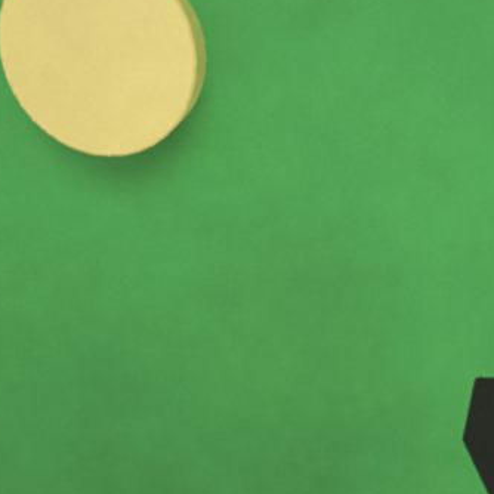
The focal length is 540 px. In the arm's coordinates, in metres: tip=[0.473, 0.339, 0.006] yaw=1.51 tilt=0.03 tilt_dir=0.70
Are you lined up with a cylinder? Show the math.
Cylinder: pixel (101, 48)
Going straight down, the gripper lands at: (238, 250)
Offset right in the picture ≈ -0.031 m
Offset up in the picture ≈ 0.061 m
Picture right, in the arm's axes = (cos(yaw), sin(yaw)) = (cos(1.51), sin(1.51)) = (0.061, 0.998)
Picture up, in the arm's axes = (-sin(yaw), cos(yaw)) = (-0.998, 0.061)
Move = offset right · picture right + offset up · picture up = -0.031 · (0.061, 0.998) + 0.061 · (-0.998, 0.061) = (-0.063, -0.027) m
Target = tip + move = (0.473, 0.339) + (-0.063, -0.027) = (0.410, 0.312) m
Distance to move = √((-0.063)² + (-0.027)²) = 0.069 m
Lined up (within 0.02 m)? 0.069 ≥ 0.02, so no
